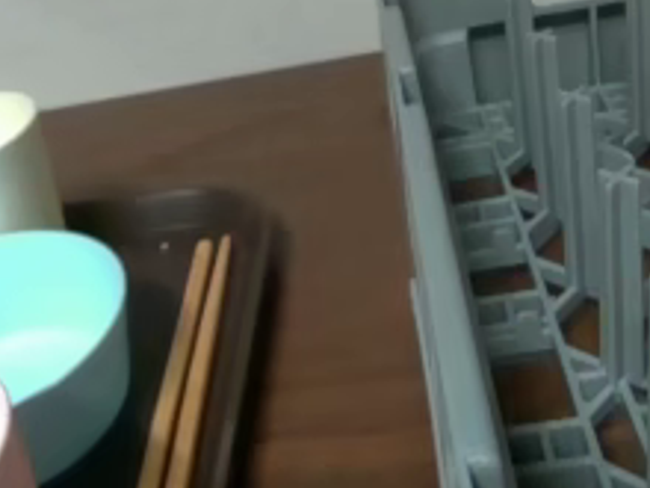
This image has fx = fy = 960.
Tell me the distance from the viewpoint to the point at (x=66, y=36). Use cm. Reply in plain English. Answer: The depth is 60.7 cm.
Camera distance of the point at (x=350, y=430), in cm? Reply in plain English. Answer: I'd estimate 33.8 cm.
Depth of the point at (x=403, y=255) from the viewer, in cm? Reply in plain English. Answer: Looks like 41.7 cm.
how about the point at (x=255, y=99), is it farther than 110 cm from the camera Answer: Nope.
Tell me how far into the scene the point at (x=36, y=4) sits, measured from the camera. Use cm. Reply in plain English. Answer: It's 59.5 cm away.
